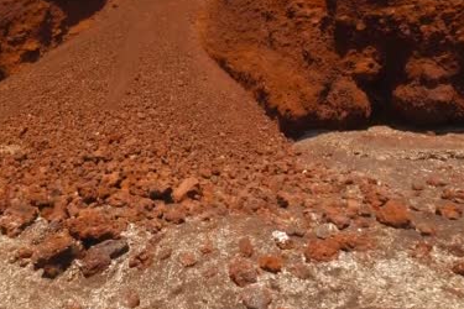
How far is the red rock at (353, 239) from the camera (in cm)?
382.2
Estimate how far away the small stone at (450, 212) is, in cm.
408.2
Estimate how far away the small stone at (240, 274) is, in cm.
364.0
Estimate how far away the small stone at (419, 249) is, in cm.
364.5
